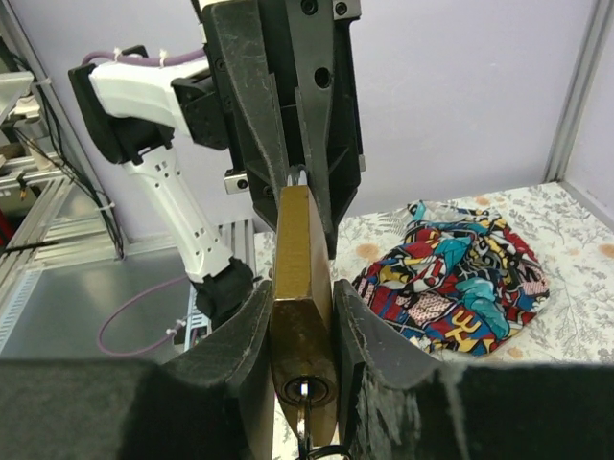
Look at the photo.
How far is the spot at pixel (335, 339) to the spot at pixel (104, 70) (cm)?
I get 44.5cm.
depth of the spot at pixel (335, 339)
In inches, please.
It's roughly 4.3in from the lens.
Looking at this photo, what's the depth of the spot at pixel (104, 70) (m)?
It's roughly 0.439m from the lens.
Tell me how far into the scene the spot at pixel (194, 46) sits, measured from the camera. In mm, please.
The camera is 711mm from the spot at pixel (194, 46).
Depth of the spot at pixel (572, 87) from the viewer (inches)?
I'd say 33.8in.
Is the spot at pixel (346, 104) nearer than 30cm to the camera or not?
yes
